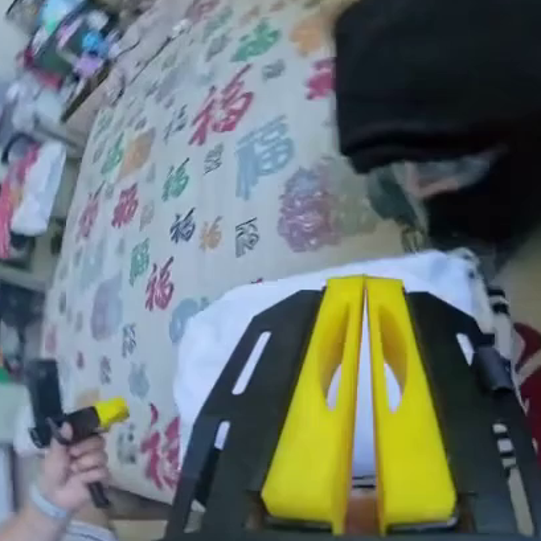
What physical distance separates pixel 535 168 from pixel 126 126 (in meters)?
1.044

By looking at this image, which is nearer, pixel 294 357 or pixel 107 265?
pixel 294 357

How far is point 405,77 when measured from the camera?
22.1cm

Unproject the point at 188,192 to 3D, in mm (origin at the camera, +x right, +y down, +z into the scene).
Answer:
(-145, -135, 645)

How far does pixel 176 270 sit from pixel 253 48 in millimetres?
468

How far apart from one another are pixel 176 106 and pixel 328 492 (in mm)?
892

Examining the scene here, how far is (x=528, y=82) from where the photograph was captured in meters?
0.165

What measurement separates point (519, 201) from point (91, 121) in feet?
5.853

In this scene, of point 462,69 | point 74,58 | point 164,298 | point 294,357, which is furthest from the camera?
point 74,58

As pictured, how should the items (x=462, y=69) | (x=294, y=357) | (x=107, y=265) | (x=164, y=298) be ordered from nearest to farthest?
1. (x=294, y=357)
2. (x=462, y=69)
3. (x=164, y=298)
4. (x=107, y=265)

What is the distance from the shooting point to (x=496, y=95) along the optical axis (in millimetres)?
180

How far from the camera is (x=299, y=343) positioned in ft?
0.301

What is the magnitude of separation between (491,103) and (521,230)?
134 millimetres

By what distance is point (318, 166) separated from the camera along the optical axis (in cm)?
46.9

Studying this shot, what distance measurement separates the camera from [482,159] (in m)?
0.226

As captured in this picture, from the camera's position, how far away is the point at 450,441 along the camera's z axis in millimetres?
61

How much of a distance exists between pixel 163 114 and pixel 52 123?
3.852 feet

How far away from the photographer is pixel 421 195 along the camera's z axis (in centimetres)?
27.3

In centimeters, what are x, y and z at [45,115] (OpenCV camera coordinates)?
(-112.1, -73.3, 159.2)

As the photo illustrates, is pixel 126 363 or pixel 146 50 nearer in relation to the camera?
pixel 126 363

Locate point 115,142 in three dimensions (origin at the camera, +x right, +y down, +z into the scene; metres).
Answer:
(-0.454, -0.361, 1.010)

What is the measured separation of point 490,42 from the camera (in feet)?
0.579

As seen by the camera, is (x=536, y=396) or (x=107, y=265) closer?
(x=536, y=396)
